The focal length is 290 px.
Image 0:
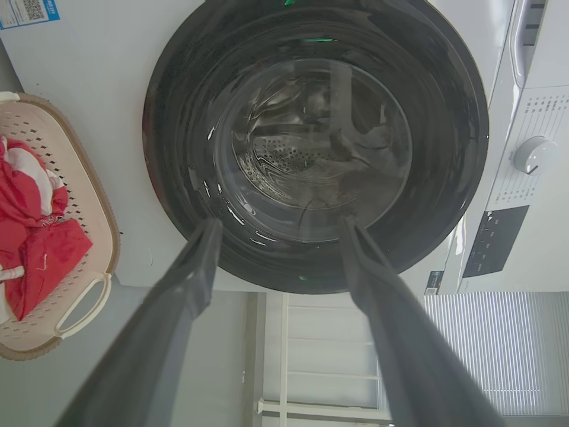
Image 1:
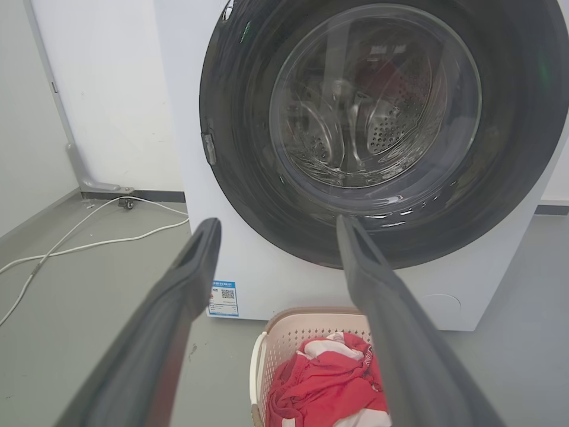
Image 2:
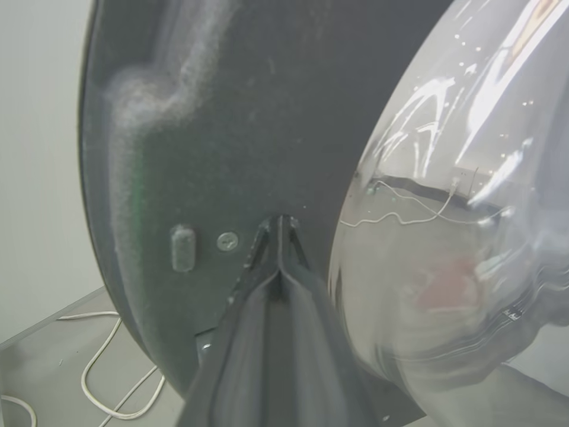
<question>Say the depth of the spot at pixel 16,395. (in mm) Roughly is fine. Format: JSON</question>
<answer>{"estimate_mm": 614}</answer>
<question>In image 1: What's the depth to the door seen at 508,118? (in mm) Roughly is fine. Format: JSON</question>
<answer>{"estimate_mm": 367}</answer>
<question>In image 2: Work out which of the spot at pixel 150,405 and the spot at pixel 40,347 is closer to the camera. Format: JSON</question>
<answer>{"estimate": "spot at pixel 150,405"}</answer>
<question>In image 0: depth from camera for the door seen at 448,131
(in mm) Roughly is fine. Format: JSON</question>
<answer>{"estimate_mm": 376}</answer>
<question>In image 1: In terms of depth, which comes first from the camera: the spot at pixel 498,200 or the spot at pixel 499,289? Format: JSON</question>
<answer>{"estimate": "spot at pixel 498,200"}</answer>
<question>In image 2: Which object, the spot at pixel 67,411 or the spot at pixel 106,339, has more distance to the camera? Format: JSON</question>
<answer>{"estimate": "spot at pixel 106,339"}</answer>
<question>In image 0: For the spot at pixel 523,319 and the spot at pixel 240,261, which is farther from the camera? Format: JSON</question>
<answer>{"estimate": "spot at pixel 523,319"}</answer>
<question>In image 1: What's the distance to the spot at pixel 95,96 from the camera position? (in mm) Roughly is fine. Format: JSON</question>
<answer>{"estimate_mm": 1021}</answer>
